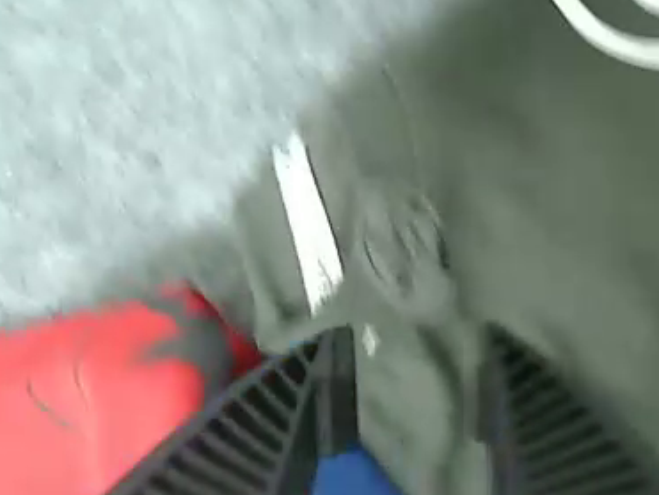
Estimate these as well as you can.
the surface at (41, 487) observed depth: 22.3 cm
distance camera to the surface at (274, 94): 24.5 cm
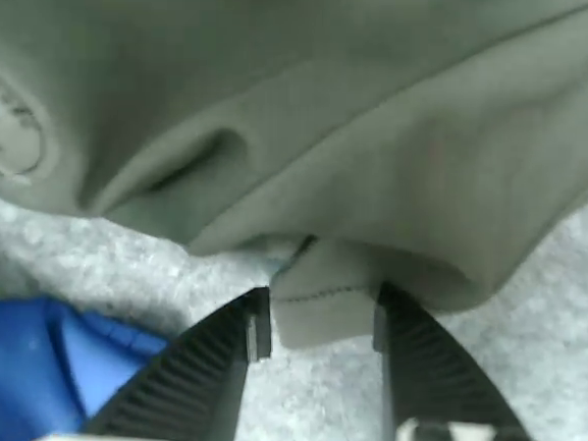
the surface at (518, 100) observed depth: 10.9 cm
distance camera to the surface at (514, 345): 14.2 cm
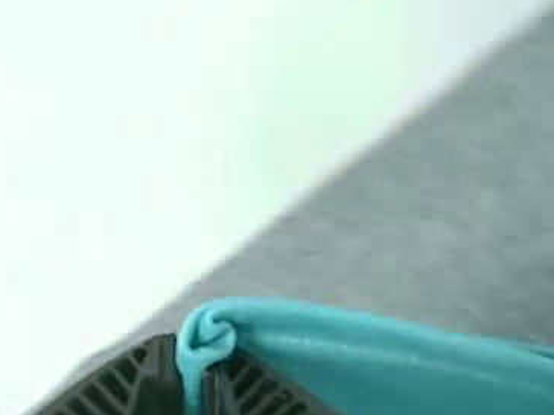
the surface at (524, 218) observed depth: 47.2 cm
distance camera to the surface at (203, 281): 56.5 cm
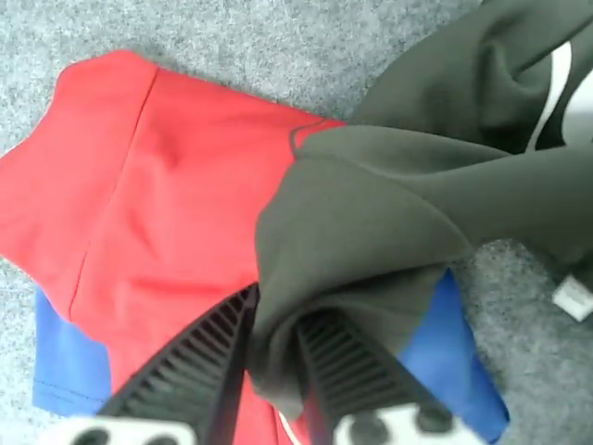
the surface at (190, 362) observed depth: 9.4 cm
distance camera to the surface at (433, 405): 8.0 cm
